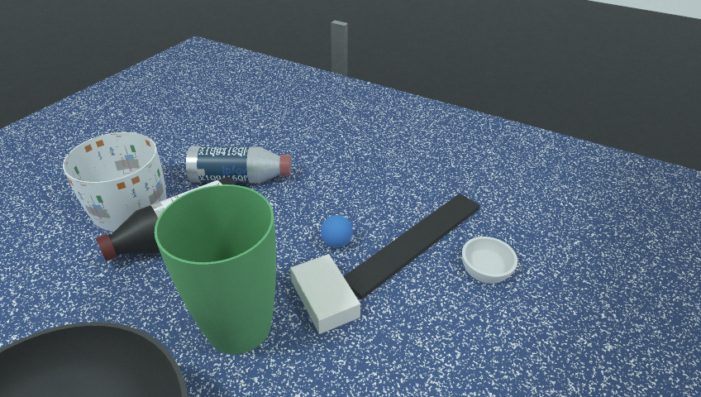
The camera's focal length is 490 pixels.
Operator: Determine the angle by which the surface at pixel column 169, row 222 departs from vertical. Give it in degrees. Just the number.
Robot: 1
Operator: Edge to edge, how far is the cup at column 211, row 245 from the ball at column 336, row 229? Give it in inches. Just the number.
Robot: 4
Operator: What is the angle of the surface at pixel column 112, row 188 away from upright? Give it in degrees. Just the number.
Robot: 0
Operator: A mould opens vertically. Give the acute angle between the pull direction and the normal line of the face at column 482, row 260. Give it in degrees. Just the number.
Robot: 0
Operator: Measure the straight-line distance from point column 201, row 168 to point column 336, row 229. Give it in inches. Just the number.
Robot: 9
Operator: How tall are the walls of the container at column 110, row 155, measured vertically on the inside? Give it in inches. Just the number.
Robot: 3
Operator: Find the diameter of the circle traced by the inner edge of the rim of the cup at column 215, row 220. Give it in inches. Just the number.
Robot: 4
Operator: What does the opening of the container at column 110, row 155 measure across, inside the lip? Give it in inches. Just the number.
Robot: 4
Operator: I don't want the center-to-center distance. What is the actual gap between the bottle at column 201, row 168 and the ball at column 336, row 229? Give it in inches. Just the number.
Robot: 4
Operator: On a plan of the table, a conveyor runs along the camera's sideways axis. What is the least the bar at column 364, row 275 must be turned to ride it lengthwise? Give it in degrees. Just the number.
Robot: 44
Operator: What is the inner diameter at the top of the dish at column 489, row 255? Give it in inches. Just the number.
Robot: 2
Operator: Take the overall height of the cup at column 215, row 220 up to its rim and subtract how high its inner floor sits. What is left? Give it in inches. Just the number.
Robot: 6
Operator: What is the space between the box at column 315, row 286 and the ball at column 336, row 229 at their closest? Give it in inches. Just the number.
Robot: 1
